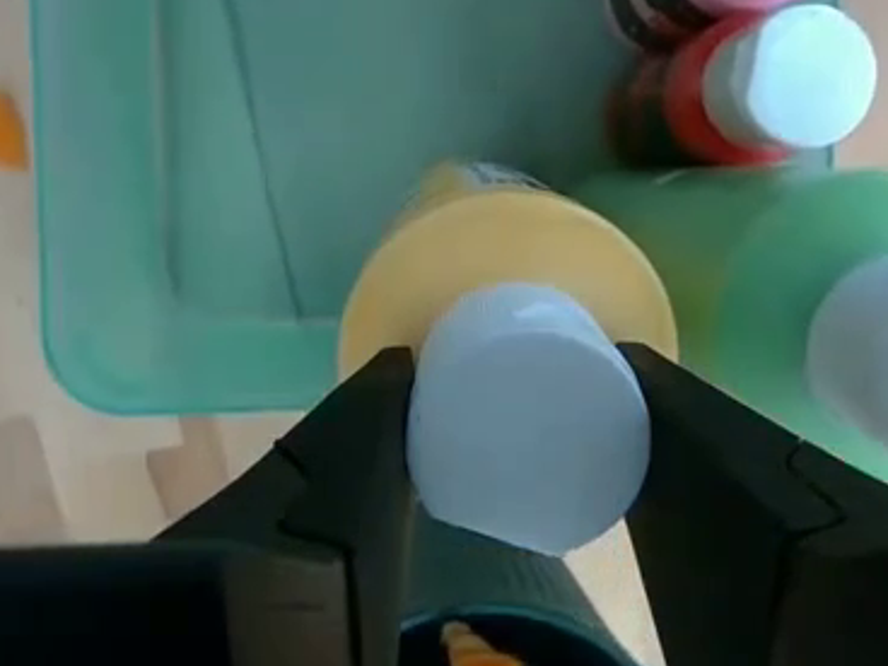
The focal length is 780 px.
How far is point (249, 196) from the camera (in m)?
0.24
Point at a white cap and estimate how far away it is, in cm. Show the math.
Position in the image: (532, 428)
Opposite edges: (415, 379), (647, 453)
Apparent size = √((647 − 415)² + (453 − 379)²) = 244 px
True size ≈ 2.6 cm
Distance = focal length × true size / apparent size = 780 × 2.6 / 244 = 8.3 cm
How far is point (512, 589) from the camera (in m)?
0.16
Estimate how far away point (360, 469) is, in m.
0.07
